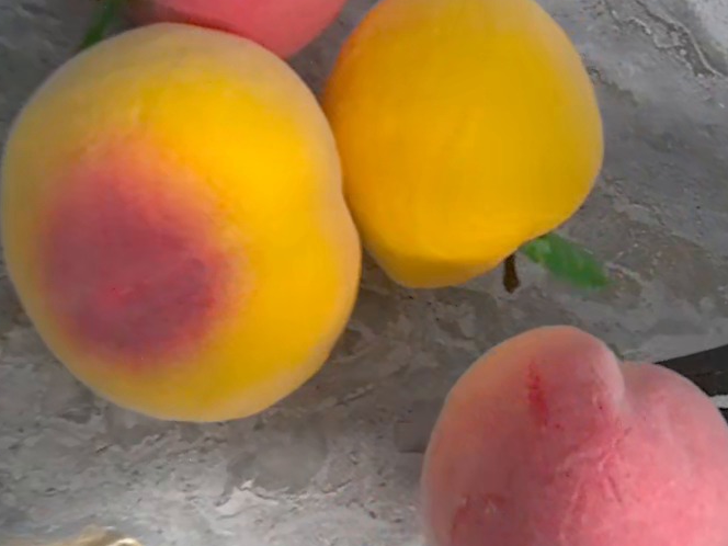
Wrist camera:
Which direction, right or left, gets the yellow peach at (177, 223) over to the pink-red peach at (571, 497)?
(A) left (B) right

(B) right

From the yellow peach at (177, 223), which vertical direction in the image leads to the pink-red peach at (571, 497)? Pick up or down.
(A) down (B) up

(A) down

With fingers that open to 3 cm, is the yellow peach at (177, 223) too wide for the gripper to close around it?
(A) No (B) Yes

(B) Yes

